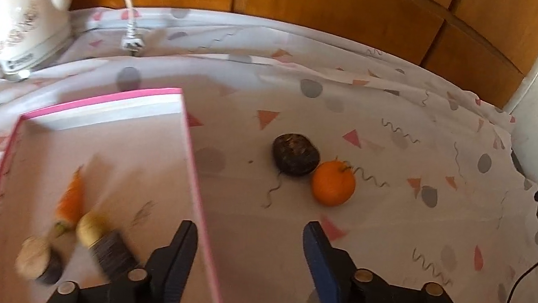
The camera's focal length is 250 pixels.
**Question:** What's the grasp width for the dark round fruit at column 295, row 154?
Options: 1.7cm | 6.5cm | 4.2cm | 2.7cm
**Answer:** 4.2cm

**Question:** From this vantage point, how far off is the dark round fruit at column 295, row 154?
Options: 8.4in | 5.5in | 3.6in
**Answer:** 8.4in

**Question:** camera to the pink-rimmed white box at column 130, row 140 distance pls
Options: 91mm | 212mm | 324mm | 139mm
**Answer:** 212mm

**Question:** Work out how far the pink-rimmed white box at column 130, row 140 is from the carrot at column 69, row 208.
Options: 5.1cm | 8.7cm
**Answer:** 8.7cm

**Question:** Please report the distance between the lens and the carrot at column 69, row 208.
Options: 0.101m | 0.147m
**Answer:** 0.147m

